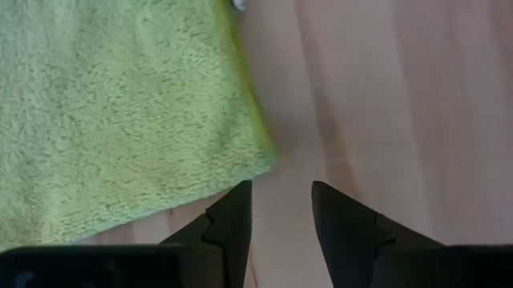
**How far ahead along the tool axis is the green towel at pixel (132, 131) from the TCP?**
Estimated 3.3 centimeters.

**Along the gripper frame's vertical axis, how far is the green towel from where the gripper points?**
Nudge it 1.6 centimeters up.

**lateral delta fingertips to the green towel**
Roughly 7.6 centimeters to the left for the green towel.

